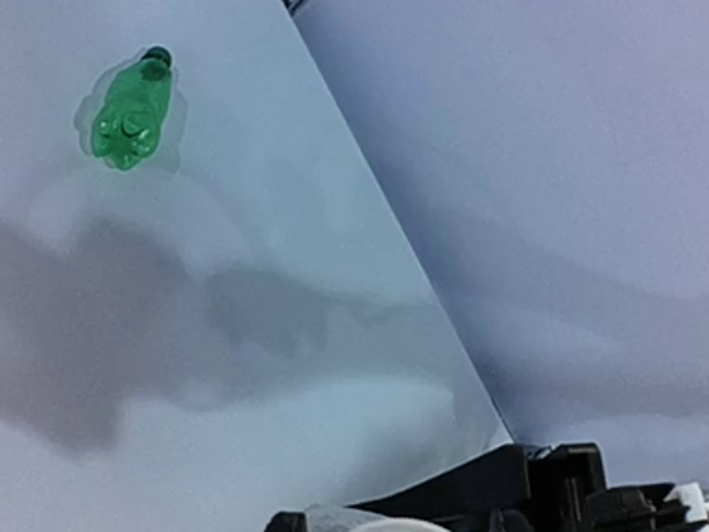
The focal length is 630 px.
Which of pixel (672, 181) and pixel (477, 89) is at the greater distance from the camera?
Comparing pixel (672, 181) with pixel (477, 89), the object at greater depth is pixel (477, 89).
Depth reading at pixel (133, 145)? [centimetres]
The picture puts pixel (133, 145) at a depth of 50 centimeters.
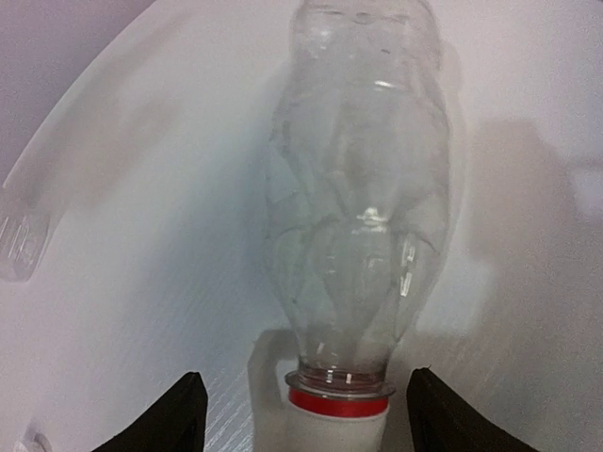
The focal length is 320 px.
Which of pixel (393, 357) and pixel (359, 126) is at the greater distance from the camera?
Comparing pixel (393, 357) with pixel (359, 126), the object at greater depth is pixel (359, 126).
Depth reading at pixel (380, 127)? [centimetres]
The picture puts pixel (380, 127) at a depth of 13 centimeters.
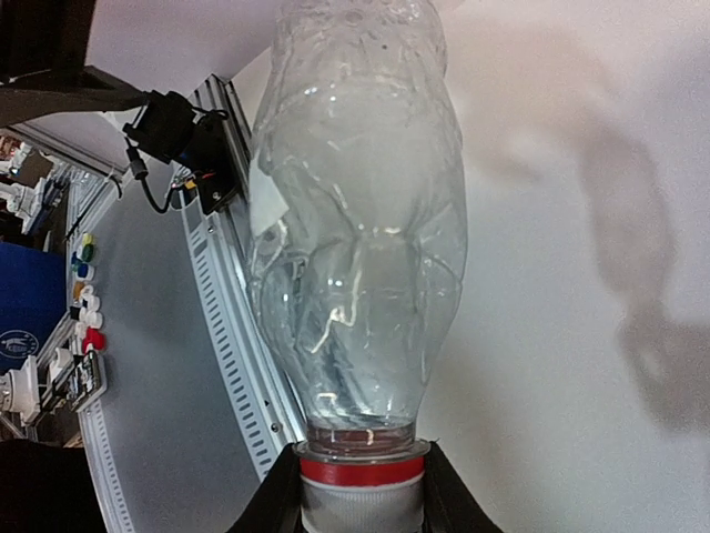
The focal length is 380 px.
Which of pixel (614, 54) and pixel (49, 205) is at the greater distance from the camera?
Comparing pixel (614, 54) with pixel (49, 205), the object at greater depth is pixel (49, 205).
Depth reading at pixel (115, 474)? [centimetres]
The picture puts pixel (115, 474) at a depth of 49 centimeters.
